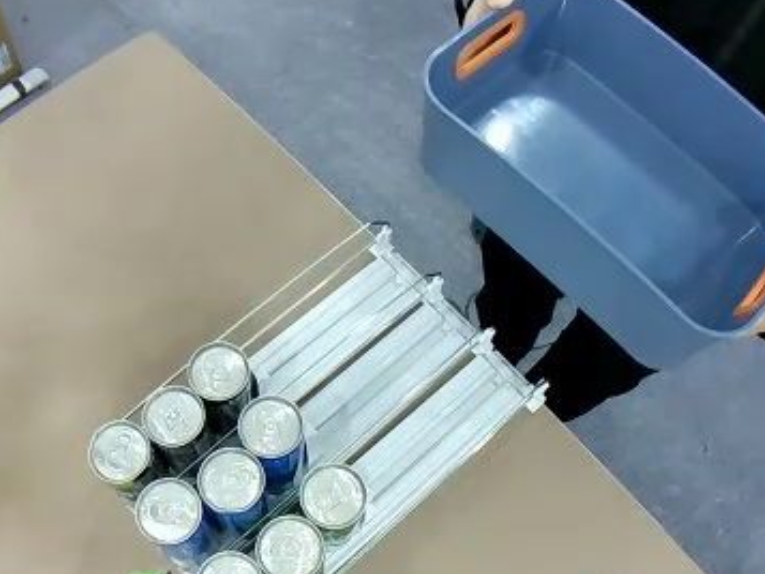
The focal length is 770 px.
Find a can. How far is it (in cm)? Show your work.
Position in the image: (223, 482)
Edges: (205, 510), (262, 469)
Size in pixels = √((262 − 205)² + (510 − 469)²) = 70 px
True size ≈ 5.4 cm
Depth = focal length × true size / size in pixels = 770 × 5.4 / 70 = 59.4 cm
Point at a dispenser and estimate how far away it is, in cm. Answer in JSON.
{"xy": [384, 367], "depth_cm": 76.6}
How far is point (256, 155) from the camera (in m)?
0.85
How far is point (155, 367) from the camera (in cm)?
75.4
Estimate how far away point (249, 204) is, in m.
0.82
